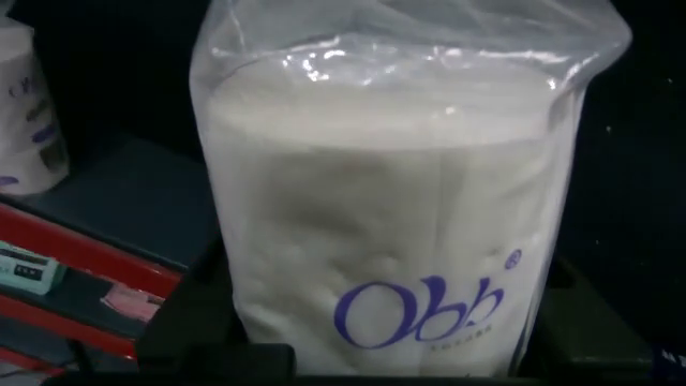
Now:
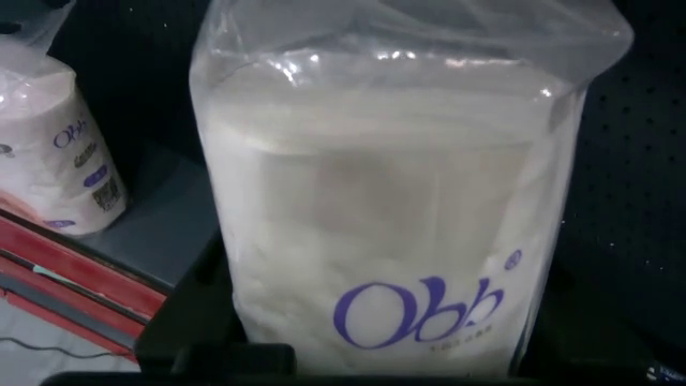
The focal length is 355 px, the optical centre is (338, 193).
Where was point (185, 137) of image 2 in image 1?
[129, 113]
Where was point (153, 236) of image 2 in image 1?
[99, 199]
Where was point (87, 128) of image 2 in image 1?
[39, 85]
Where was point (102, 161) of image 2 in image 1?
[51, 120]
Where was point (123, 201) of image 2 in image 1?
[67, 166]
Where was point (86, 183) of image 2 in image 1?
[34, 139]
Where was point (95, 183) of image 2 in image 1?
[44, 140]
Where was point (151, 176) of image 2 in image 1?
[94, 147]
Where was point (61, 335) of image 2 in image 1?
out of view
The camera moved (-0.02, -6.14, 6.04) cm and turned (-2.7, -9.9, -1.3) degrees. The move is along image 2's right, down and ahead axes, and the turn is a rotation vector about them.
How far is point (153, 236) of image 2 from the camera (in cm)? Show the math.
Match in image 1: (99, 199)
Lens distortion: small
With the camera's turn undone = (99, 199) rotated by (2.7, 9.9, 1.3) degrees = (180, 178)
Shift in y = 178 - 236 = -58 px
Pixels from centre = 178 - 193 = -15 px
Depth = (focal length × move down - pixels from centre × move ahead) / shift = (355 × (-6.14) - (-15) × 6.04) / (-58) = (-2179.7 - (-90.6)) / (-58) = -2089.1 / (-58) = 36.0 cm
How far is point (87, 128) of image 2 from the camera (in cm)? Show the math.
Match in image 1: (39, 85)
Lens distortion: small
With the camera's turn undone = (39, 85) rotated by (2.7, 9.9, 1.3) degrees = (130, 75)
Shift in y = 75 - 128 = -53 px
Pixels from centre = 75 - 193 = -118 px
Depth = (focal length × move down - pixels from centre × move ahead) / shift = (355 × (-6.14) - (-118) × 6.04) / (-53) = (-2179.7 - (-712.72)) / (-53) = -1466.98 / (-53) = 27.7 cm
